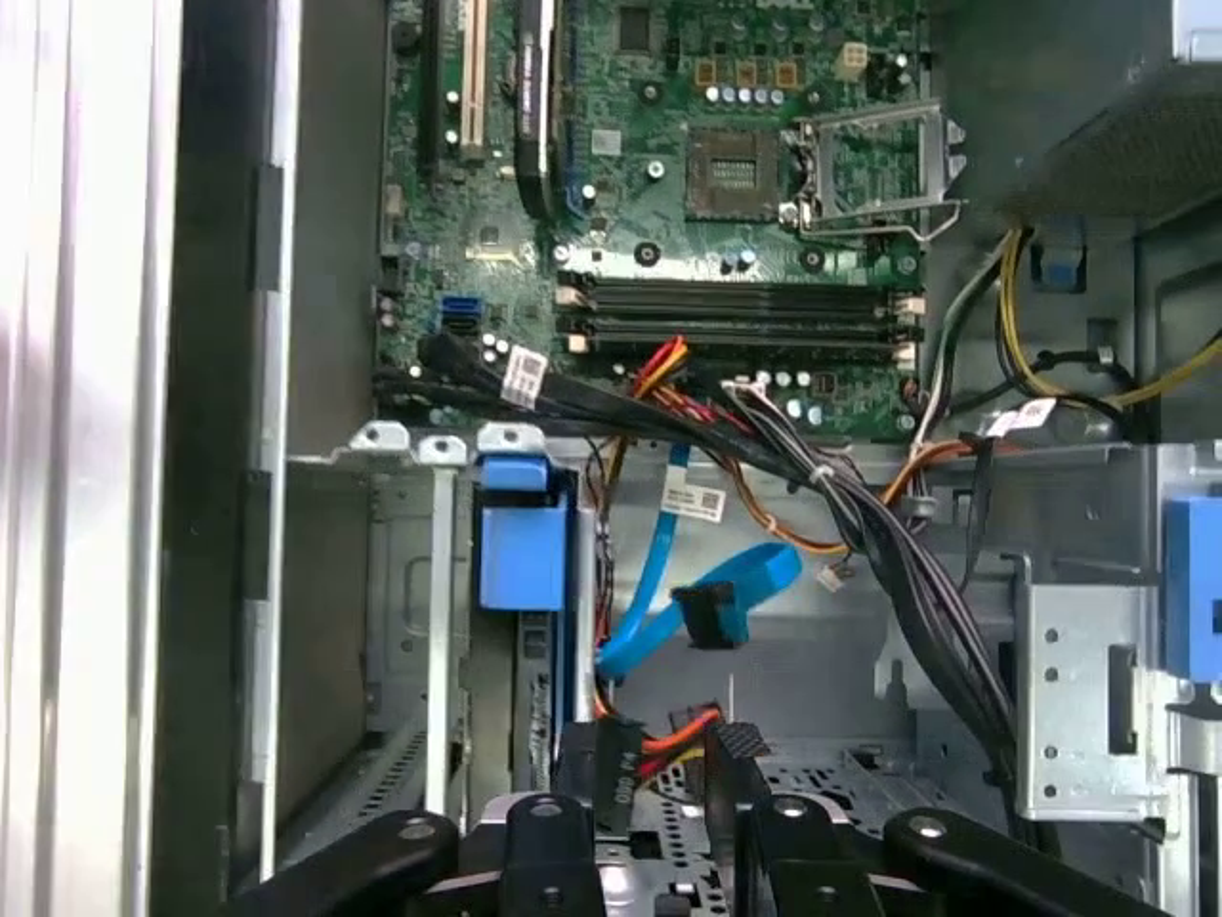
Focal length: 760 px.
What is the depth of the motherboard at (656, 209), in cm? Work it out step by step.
Actual size ≈ 24.3 cm
Edge pixels: (384, 198), (936, 222)
Size in the image = √((936 - 384)² + (222 - 198)²) = 553 px
Distance from the camera = focal length × actual size / size in the image = 760 × 24.3 / 553 = 33.4 cm
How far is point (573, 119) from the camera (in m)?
0.334
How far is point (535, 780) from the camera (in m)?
0.200
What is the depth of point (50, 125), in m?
0.357
